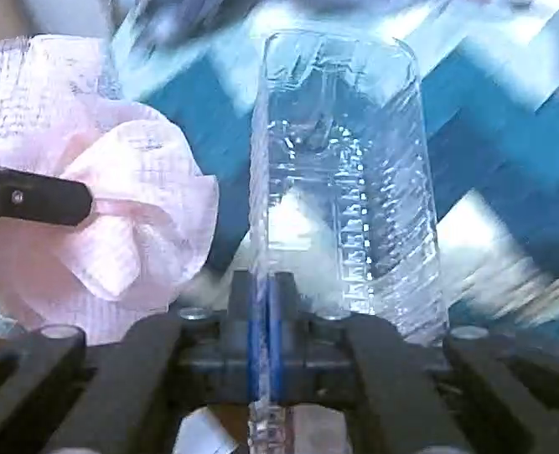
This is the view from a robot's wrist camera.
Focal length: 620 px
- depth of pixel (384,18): 0.670 metres
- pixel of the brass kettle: No brass kettle in this image
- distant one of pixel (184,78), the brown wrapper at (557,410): Can't see any brown wrapper
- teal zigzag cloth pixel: (551,148)
